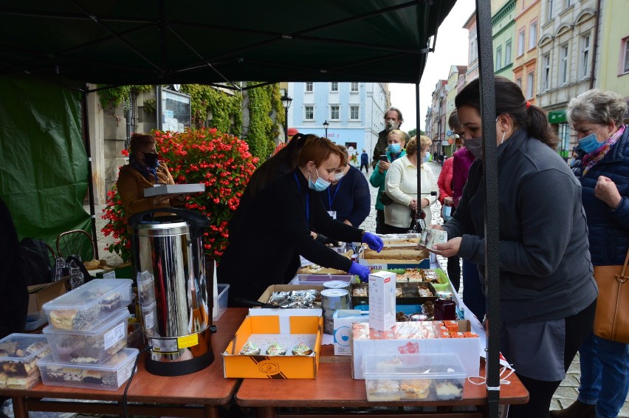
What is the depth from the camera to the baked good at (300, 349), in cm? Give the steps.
Edge pixels: (291, 350), (312, 350)
True size across the line of sight ≈ 7.7 cm
Size in the image = 312 - 291 = 21 px
Focal length ≈ 460 px
Depth = focal length * true size / size in the image = 460 * 7.7 / 21 = 168.7 cm
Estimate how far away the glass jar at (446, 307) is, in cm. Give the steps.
Edge pixels: (445, 291), (445, 320)
True size across the line of sight ≈ 12.7 cm
Size in the image = 320 - 291 = 29 px
Depth = focal length * true size / size in the image = 460 * 12.7 / 29 = 201.4 cm
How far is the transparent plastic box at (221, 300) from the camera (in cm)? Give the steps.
Edge pixels: (220, 283), (217, 320)
True size across the line of sight ≈ 19.6 cm
Size in the image = sqrt((220 - 217)^2 + (320 - 283)^2) = 37 px
Depth = focal length * true size / size in the image = 460 * 19.6 / 37 = 243.7 cm
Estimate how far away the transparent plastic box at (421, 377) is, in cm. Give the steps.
Edge pixels: (364, 377), (467, 376)
True size across the line of sight ≈ 33.4 cm
Size in the image = sqrt((467 - 364)^2 + (377 - 376)^2) = 103 px
Depth = focal length * true size / size in the image = 460 * 33.4 / 103 = 149.2 cm
